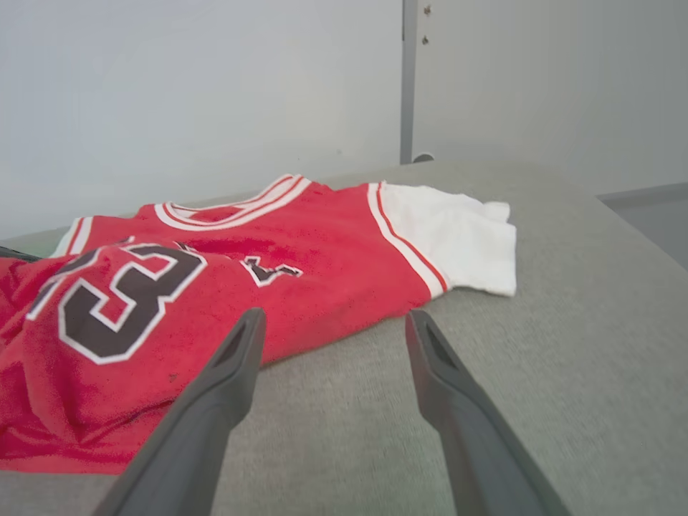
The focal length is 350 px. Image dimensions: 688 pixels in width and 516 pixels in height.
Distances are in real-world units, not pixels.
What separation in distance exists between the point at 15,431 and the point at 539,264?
1.131 ft

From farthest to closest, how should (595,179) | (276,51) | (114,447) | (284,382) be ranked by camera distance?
(595,179)
(276,51)
(284,382)
(114,447)

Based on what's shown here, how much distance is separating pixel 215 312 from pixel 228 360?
104 mm

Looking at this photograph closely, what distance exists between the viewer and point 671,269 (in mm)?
270

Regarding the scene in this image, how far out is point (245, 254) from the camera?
0.894 ft

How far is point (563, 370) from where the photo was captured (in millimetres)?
208

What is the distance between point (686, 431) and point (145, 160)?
632 mm

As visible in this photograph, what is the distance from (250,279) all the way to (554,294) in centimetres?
21.2

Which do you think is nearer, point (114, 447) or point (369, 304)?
point (114, 447)

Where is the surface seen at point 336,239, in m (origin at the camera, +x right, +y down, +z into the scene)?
(-0.006, -0.014, 0.265)

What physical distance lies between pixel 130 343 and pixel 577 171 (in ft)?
2.600

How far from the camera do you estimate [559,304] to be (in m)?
0.248

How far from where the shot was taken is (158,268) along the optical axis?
0.180 meters

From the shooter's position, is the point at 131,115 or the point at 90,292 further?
the point at 131,115

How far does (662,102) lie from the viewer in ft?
2.061

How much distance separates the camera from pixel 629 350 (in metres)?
0.217

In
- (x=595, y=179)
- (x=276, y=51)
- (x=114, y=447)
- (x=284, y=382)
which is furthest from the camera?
(x=595, y=179)

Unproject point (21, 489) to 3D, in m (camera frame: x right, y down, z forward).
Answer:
(-0.170, 0.122, 0.165)

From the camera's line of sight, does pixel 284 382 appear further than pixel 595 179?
No

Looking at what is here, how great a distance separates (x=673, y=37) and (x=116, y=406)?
0.850 meters

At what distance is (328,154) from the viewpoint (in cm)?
56.1

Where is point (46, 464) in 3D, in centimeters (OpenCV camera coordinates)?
(-13.8, 9.5, 14.9)

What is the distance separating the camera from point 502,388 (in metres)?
0.200
